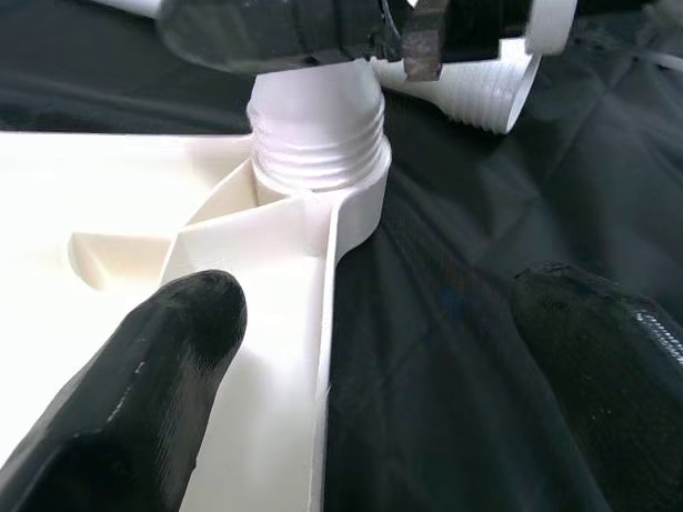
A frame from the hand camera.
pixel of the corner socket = column 317, row 180
